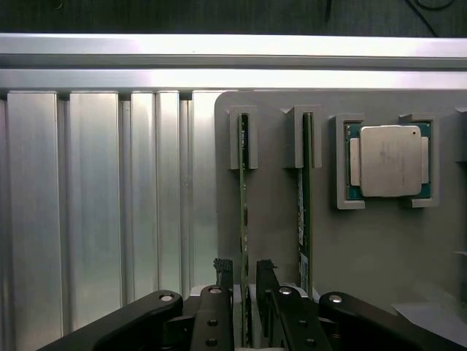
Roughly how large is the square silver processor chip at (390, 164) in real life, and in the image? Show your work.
Physical span ≈ 4.3 cm
Edge pixels: (390, 126), (390, 197)
Apparent span = 197 − 126 = 71 px
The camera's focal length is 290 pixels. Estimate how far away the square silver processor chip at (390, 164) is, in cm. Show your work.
Distance = focal length × physical span ÷ apparent span = 290 × 4.3 ÷ 71 = 17.6 cm
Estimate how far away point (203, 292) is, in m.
0.106
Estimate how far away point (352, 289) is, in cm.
18.7
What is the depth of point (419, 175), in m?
0.173
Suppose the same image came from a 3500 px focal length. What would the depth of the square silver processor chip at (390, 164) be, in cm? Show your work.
Distance = focal length × physical span ÷ apparent span = 3500 × 4.3 ÷ 71 = 212.0 cm
